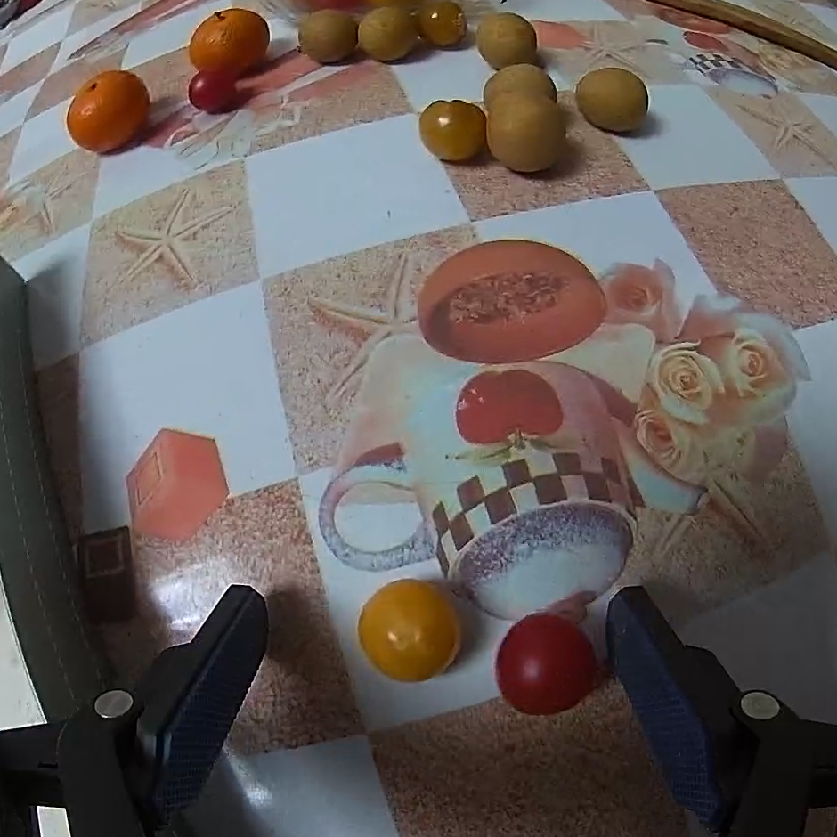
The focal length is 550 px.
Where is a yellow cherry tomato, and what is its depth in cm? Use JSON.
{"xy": [407, 629], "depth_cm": 10.4}
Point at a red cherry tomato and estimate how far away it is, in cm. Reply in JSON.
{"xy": [544, 661], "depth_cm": 10.1}
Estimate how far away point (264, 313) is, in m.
0.150
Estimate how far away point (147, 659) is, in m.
0.118
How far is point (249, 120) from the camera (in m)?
0.183
